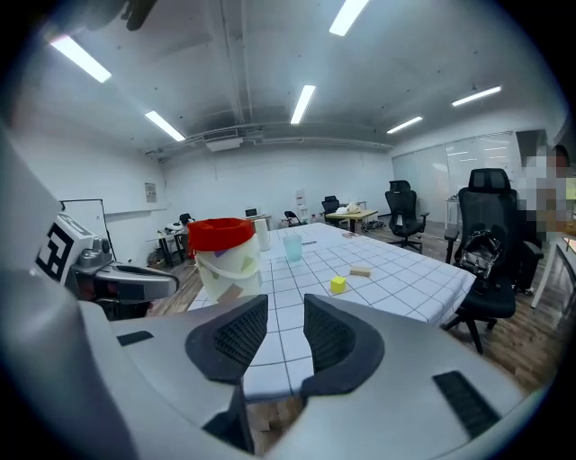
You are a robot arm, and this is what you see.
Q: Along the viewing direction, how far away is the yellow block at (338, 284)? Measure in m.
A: Approximately 0.32 m.
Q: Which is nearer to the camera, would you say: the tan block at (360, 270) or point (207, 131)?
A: The tan block at (360, 270), it seems.
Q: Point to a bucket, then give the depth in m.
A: (225, 255), 0.30 m
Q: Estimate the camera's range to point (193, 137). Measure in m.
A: Approximately 2.76 m.
